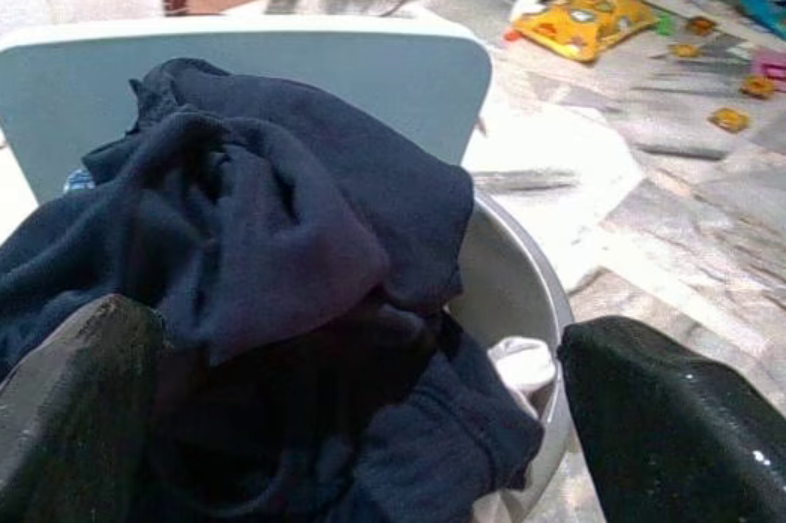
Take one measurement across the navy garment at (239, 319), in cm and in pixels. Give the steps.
Real size ≈ 22.2 cm
Edges: (0, 247), (511, 402)
Size in pixels = √((511 − 0)² + (402 − 247)²) = 534 px
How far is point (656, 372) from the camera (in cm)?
7.6
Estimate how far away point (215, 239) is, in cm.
18.1
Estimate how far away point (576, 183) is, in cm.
133.6
